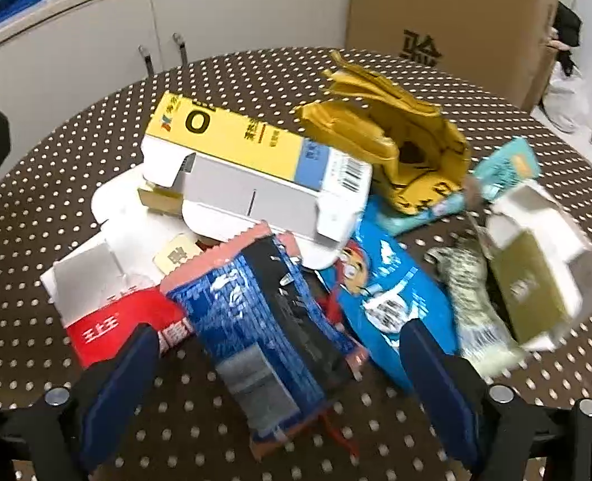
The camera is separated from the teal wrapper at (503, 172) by 191 millimeters.
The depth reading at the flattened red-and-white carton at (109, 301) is 133 millimeters.
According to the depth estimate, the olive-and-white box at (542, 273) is 125 millimeters from the camera.
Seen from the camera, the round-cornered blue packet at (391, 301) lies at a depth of 150 millimeters.
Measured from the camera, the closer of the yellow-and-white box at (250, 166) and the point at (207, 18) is the yellow-and-white box at (250, 166).
